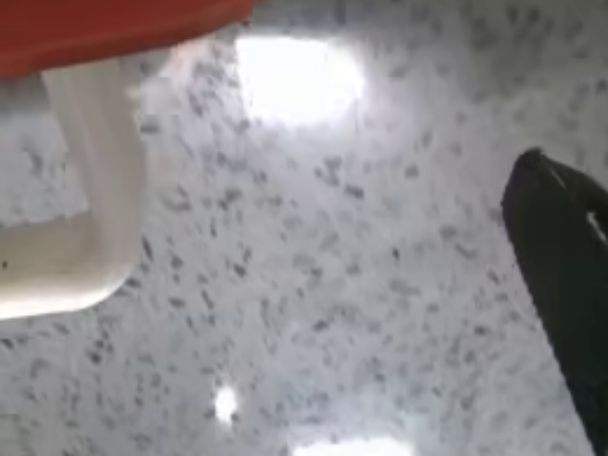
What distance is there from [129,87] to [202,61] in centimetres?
1.5

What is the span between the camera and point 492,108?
0.490ft

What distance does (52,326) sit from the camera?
0.18 metres

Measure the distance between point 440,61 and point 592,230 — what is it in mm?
48

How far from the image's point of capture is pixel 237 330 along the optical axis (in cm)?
18.1

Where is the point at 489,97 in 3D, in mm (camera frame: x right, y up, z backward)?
(33, 24, -148)

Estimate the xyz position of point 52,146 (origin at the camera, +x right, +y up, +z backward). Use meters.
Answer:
(-0.050, 0.016, -0.146)

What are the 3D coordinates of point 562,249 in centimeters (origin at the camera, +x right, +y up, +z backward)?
(3.6, -0.3, -11.7)

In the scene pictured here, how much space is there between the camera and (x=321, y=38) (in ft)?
0.45

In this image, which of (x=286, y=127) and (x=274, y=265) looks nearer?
(x=286, y=127)

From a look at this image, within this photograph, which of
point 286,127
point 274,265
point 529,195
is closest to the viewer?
point 529,195

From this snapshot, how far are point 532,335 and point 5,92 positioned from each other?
13.0cm

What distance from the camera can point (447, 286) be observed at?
0.18m

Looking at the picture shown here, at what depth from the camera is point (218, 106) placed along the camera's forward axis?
14.4cm

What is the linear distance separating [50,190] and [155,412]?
7.4cm

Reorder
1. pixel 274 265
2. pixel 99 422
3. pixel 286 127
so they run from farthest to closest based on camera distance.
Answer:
pixel 99 422 → pixel 274 265 → pixel 286 127

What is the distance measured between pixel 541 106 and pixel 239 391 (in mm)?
98

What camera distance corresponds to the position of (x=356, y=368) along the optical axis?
192mm

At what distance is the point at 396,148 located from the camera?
153 mm

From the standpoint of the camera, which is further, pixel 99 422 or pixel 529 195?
pixel 99 422

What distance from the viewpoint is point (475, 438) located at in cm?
21.1

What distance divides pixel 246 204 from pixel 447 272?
4.8 centimetres
